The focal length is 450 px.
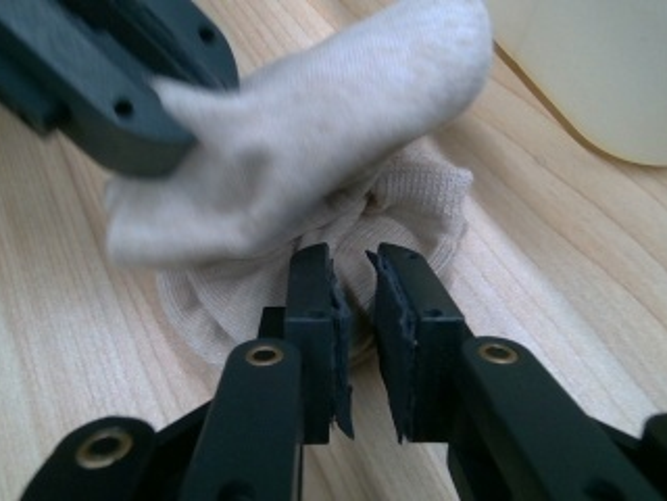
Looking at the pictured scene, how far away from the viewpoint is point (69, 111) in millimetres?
69

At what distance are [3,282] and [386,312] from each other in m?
0.10

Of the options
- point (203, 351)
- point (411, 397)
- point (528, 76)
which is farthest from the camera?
point (528, 76)

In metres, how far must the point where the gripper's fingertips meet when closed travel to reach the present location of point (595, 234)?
0.07

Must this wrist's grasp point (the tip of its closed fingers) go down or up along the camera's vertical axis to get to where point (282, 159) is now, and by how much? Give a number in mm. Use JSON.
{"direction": "up", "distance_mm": 22}

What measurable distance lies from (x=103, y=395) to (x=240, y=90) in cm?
7.8

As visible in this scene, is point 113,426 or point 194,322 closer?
point 113,426

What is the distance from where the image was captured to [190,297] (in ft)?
0.37

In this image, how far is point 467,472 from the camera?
6.5cm

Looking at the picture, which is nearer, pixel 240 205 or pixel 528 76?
pixel 240 205

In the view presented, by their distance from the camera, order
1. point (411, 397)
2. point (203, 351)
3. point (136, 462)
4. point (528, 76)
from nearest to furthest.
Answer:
point (136, 462) < point (411, 397) < point (203, 351) < point (528, 76)

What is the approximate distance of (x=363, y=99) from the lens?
73 mm

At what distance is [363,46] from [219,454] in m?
0.06

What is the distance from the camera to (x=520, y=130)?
14.3 cm

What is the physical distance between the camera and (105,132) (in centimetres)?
6.9

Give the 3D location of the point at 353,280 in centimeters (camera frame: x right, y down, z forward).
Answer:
(0.4, 0.6, 9.8)

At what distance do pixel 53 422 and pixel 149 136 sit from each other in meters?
0.08

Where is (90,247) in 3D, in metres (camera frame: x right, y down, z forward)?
(-0.066, -0.001, 0.121)

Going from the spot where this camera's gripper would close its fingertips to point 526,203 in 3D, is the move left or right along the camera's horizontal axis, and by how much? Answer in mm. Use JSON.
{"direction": "right", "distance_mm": 51}

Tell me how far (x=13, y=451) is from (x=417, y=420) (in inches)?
3.62

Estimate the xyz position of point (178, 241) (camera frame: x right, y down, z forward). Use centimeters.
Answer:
(-3.0, -0.2, 8.5)

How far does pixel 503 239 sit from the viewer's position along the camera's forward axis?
127 millimetres

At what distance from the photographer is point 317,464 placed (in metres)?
0.10

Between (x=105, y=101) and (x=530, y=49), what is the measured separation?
12.7 cm

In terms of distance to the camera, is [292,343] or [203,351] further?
[203,351]

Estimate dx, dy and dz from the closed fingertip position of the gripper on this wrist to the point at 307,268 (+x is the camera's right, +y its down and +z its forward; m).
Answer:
(-0.009, -0.003, -0.031)

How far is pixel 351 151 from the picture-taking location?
3.00 inches
